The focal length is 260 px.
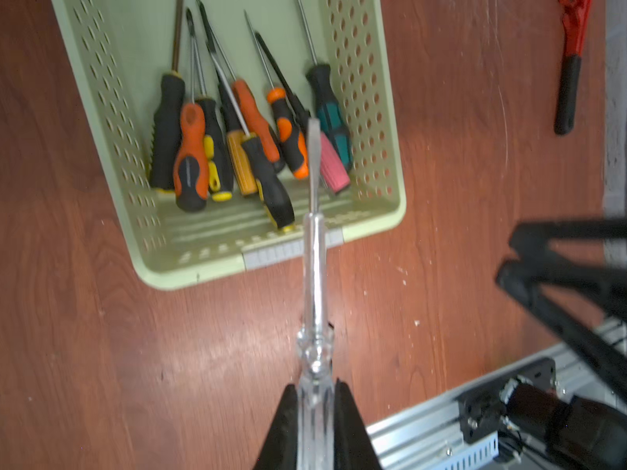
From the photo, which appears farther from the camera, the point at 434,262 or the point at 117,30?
the point at 434,262

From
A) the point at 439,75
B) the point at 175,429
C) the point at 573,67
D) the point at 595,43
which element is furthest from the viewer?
the point at 595,43

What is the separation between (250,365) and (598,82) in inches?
27.27

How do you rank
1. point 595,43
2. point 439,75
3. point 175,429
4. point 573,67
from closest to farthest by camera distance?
point 175,429 → point 439,75 → point 573,67 → point 595,43

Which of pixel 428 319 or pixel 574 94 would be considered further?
pixel 574 94

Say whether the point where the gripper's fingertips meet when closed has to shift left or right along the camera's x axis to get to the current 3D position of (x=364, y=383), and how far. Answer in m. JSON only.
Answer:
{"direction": "right", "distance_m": 0.063}

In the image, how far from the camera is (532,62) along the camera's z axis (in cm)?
39.3

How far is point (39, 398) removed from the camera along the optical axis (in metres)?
0.223

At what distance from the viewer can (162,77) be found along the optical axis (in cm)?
22.8

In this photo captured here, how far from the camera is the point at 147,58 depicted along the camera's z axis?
0.234m

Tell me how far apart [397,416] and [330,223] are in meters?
0.279

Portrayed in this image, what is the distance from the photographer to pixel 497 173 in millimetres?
383

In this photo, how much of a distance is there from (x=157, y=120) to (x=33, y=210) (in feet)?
0.390

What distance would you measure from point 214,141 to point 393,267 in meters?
0.240

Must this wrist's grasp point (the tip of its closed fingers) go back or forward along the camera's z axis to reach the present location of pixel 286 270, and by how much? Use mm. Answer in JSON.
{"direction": "forward", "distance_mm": 191}

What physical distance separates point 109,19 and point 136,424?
33.1 centimetres

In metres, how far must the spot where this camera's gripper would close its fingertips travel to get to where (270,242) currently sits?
0.124

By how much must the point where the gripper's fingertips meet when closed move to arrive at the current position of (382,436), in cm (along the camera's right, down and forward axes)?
(9.0, 19.5, 24.7)

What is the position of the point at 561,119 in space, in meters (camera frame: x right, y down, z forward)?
(0.389, -0.170, 0.411)

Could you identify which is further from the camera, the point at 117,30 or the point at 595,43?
the point at 595,43

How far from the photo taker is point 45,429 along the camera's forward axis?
0.738 feet

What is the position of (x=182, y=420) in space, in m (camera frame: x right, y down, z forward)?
(-0.129, 0.172, 0.259)

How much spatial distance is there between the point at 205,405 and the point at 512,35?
23.17 inches

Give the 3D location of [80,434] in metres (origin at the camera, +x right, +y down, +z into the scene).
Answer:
(-0.207, 0.165, 0.233)

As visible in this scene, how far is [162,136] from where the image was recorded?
0.723 feet

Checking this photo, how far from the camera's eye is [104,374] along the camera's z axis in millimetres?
236

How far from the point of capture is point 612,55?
1.502 feet
